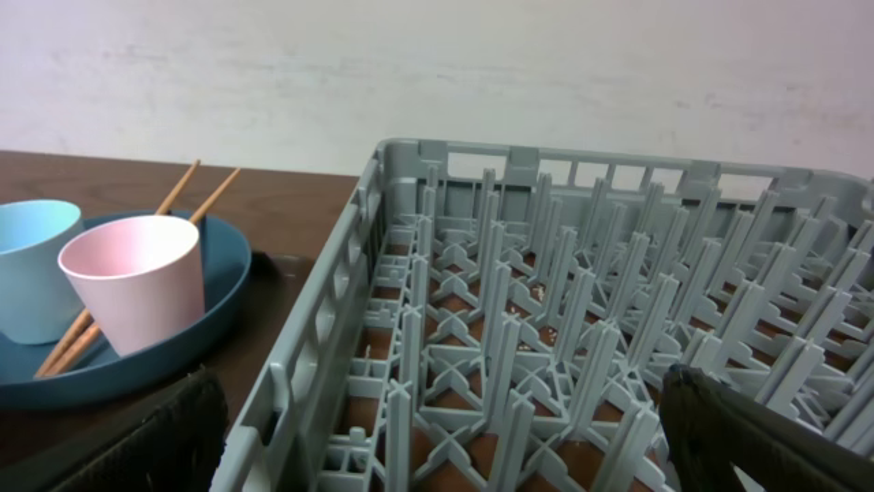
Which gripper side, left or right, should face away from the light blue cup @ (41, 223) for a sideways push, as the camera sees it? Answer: Right
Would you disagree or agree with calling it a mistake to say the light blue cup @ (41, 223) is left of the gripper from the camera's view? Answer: Disagree
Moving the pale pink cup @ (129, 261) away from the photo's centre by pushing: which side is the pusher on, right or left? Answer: Right
